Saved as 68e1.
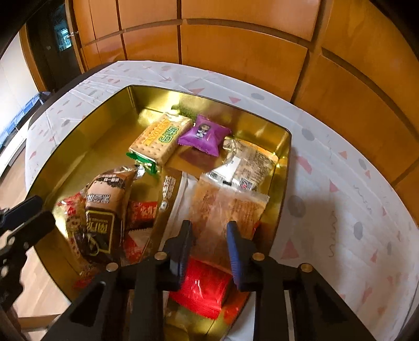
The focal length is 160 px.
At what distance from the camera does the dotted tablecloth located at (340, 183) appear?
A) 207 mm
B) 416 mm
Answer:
A
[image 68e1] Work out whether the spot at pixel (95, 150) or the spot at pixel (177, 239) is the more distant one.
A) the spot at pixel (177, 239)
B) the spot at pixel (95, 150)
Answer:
B
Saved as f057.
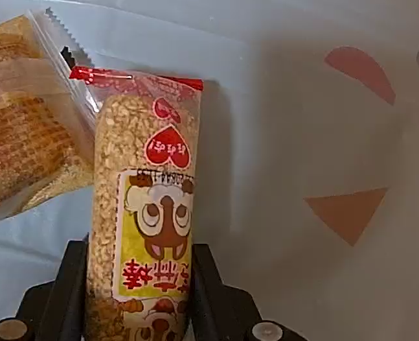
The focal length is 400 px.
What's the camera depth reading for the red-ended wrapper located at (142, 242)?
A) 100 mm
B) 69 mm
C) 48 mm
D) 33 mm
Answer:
A
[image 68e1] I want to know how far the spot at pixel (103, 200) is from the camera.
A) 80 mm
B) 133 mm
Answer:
B
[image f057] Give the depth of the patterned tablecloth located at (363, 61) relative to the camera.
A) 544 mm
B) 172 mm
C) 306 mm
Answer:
B
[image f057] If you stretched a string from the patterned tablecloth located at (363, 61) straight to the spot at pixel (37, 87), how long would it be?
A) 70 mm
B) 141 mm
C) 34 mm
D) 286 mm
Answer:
B
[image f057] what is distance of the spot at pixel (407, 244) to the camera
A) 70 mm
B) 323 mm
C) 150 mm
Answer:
C
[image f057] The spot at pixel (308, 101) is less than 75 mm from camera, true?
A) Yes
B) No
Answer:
B
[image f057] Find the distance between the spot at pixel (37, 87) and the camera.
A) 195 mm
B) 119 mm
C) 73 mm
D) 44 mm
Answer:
B
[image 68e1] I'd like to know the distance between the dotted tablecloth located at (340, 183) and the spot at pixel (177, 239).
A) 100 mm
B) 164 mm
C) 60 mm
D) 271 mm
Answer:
D
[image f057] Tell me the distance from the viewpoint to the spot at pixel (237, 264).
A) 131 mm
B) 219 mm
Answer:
A
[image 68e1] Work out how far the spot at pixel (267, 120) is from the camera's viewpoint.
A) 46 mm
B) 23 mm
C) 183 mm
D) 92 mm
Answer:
C
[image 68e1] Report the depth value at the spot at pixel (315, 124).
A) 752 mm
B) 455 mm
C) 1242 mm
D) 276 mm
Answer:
D
